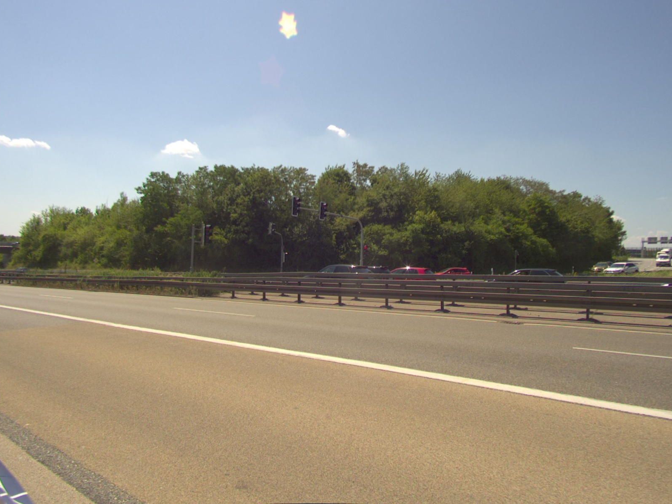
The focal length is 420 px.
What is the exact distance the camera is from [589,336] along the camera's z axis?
8.94m

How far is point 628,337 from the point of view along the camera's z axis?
350 inches

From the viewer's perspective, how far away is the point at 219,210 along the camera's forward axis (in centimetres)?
5871

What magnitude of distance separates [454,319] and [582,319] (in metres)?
3.33

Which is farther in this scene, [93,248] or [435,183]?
[93,248]

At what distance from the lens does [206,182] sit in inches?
2389

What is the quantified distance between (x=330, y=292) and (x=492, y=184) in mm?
66999

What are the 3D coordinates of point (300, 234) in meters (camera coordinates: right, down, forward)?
(-4.53, -2.13, 53.66)

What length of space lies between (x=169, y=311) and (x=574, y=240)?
65.9 m

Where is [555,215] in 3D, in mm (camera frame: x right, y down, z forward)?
(32476, -5280, 63620)

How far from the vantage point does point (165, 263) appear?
6020cm

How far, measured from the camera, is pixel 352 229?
57.0 m

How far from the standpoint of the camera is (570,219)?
67133 millimetres

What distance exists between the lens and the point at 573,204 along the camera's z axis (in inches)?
3108

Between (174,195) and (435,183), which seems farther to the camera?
(174,195)

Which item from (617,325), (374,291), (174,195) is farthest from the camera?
(174,195)

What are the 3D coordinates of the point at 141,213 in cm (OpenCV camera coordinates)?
(-3517, -678, 7422)

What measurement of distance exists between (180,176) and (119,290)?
1871 inches

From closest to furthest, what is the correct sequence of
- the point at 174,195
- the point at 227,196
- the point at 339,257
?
the point at 339,257 → the point at 227,196 → the point at 174,195

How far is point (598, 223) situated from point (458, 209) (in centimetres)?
2903

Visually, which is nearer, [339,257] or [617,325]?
[617,325]

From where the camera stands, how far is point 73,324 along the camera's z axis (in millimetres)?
9905

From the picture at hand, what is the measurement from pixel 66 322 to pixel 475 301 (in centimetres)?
1129
